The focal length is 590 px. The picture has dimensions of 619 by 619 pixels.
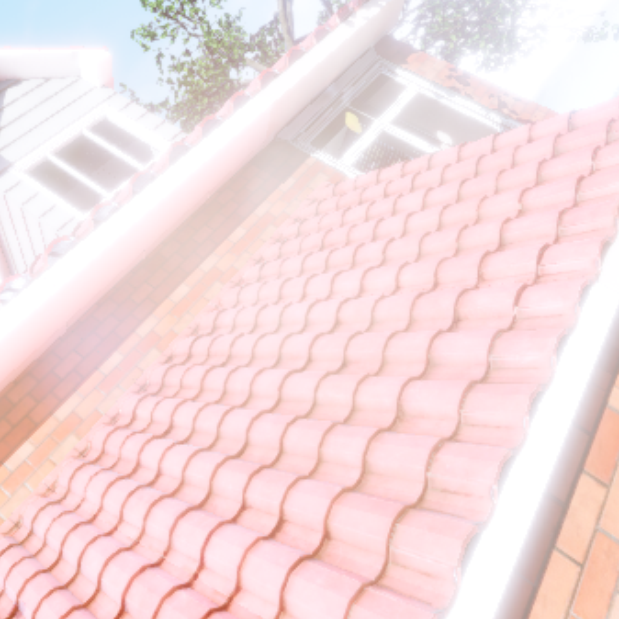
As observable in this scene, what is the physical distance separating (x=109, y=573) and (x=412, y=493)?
62.9 inches

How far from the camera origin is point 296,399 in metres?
3.41

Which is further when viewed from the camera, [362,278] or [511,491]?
[362,278]

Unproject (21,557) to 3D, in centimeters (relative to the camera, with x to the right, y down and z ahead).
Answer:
(-178, 152, 349)

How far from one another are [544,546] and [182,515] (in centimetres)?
162

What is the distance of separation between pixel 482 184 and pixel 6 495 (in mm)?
4029

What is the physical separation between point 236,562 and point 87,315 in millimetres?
3035

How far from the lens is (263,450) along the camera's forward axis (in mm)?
3207

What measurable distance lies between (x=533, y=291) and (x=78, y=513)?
9.68ft

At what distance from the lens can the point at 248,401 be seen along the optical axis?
12.1ft

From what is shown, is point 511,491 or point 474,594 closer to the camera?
point 474,594

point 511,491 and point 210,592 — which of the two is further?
point 210,592

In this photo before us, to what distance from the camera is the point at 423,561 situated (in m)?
2.22

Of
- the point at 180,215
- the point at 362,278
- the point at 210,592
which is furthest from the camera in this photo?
the point at 180,215

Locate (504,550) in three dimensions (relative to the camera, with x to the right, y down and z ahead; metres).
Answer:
(0.64, 0.81, 2.25)

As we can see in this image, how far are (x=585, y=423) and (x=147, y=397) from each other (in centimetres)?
284

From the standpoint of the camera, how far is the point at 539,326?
9.61 ft

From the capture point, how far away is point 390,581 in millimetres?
2264

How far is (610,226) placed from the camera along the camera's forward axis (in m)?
3.23

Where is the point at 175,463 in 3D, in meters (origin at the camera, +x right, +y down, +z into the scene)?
(-0.80, 0.89, 3.44)

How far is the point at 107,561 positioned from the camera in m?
3.02

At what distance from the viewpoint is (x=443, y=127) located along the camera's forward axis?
8594 millimetres

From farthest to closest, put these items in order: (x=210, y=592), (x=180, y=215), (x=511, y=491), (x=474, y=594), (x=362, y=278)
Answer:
(x=180, y=215) → (x=362, y=278) → (x=210, y=592) → (x=511, y=491) → (x=474, y=594)
